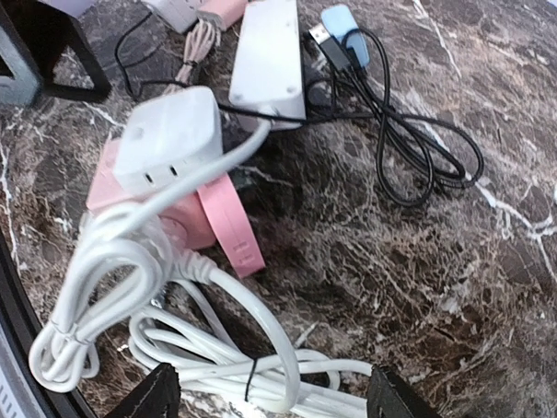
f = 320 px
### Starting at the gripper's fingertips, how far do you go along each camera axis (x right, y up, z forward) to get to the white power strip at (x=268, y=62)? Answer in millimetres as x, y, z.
-4, 169, 119

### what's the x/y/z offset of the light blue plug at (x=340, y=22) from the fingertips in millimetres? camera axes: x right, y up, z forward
54, 213, 123

